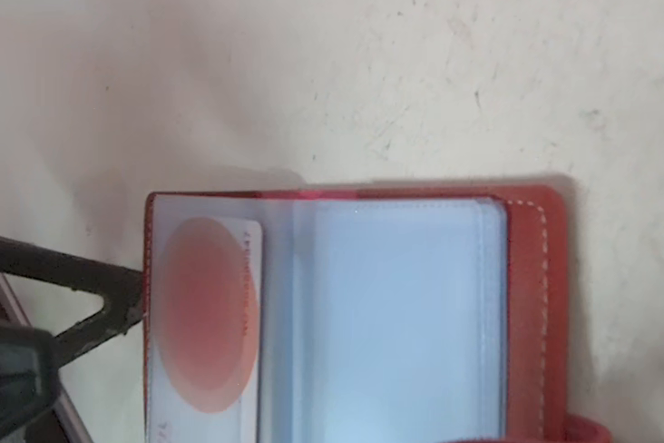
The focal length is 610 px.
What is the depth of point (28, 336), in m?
0.126
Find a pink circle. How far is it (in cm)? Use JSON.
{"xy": [206, 339], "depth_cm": 18.2}
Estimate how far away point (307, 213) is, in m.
0.158
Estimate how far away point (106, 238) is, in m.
0.267
